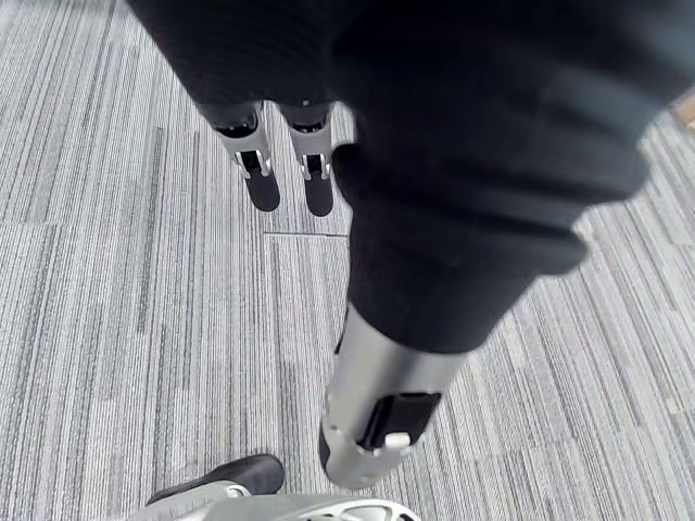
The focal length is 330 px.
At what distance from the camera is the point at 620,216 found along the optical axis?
1.106 m

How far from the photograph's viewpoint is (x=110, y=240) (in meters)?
0.568

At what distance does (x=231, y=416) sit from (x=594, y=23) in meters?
0.597

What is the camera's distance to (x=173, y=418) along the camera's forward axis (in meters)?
0.500

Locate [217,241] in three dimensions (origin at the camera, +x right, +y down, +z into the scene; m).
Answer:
(-0.265, -0.053, 0.625)

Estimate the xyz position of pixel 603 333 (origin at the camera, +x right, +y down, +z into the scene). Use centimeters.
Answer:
(63.8, 16.7, 85.9)

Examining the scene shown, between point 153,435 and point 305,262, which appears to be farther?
point 305,262

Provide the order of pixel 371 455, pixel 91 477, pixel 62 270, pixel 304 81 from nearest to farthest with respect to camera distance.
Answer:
pixel 304 81, pixel 371 455, pixel 91 477, pixel 62 270

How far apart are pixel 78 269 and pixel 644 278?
1.419 m

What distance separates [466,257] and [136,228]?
678mm

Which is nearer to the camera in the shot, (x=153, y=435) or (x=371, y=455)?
(x=371, y=455)

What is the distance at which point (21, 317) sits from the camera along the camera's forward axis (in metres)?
0.488

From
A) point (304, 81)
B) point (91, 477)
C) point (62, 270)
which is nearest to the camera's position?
point (304, 81)

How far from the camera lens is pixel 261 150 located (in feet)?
0.437

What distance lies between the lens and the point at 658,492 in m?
0.729

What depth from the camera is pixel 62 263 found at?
532 mm

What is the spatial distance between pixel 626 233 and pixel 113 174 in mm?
1408

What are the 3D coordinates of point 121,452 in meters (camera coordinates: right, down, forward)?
(-0.335, 0.259, 0.466)

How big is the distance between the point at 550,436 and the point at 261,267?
2.246 ft

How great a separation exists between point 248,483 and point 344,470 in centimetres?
43.4

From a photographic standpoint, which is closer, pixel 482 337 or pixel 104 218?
pixel 482 337

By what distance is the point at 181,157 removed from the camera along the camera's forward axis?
2.198 ft

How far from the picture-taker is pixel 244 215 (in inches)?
26.09
